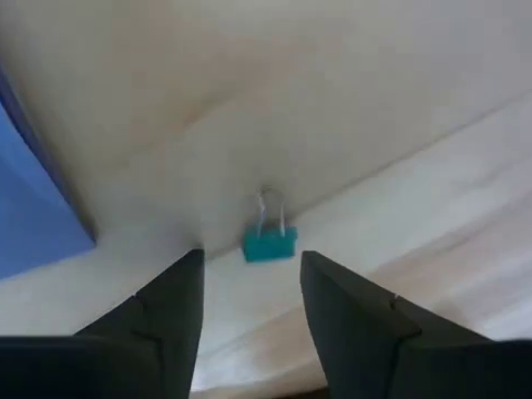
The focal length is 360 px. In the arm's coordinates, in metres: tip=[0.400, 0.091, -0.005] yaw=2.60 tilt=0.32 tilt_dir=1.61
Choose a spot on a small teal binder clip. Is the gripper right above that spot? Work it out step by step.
Small teal binder clip: pixel (268, 244)
Where the gripper would land: (253, 260)
Gap right in the picture ≈ 0.004 m
Gap up in the picture ≈ 0.006 m
Picture right, in the arm's axes = (cos(yaw), sin(yaw)) = (cos(2.60), sin(2.60)) = (-0.857, 0.516)
Picture up, in the arm's axes = (-sin(yaw), cos(yaw)) = (-0.516, -0.857)
Move = gap right · picture right + gap up · picture up = 0.004 · (-0.857, 0.516) + 0.006 · (-0.516, -0.857) = (-0.007, -0.003) m
Goal = tip + move = (0.400, 0.091) + (-0.007, -0.003) = (0.393, 0.088) m
Length of the move = √((-0.007)² + (-0.003)²) = 0.008 m
Lined up (within 0.02 m)? 0.008 < 0.02, so yes
